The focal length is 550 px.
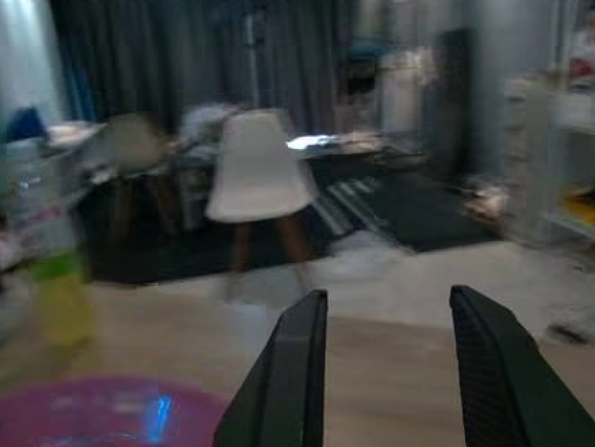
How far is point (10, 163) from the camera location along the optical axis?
0.517m

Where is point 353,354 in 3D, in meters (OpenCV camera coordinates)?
(0.055, 0.124, 0.510)

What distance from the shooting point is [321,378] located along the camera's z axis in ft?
0.263

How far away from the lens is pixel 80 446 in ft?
1.200

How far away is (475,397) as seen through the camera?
0.085m

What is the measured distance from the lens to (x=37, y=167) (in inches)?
20.50

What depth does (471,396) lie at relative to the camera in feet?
0.287

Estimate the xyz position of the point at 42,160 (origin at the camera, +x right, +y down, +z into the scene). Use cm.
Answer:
(-23.6, -5.8, 52.5)

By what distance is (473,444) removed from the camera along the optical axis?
0.084m

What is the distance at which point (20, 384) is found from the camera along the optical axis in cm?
51.2

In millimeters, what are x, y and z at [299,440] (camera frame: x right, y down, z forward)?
(0, 27, 68)

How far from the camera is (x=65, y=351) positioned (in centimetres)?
56.2
